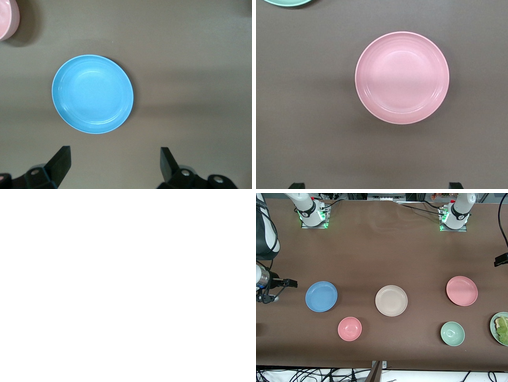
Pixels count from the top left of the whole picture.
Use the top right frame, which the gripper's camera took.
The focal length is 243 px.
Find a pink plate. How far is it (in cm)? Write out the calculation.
Pixel: (402, 78)
Endpoints: (355, 77), (449, 77)
Size in the image = 449 - 355 = 94 px
Real size ~ 19.9 cm
Depth = focal length * real size / size in the image = 243 * 19.9 / 94 = 51.4 cm
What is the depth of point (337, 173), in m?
0.601
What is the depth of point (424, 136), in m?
0.571
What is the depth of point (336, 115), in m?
0.559
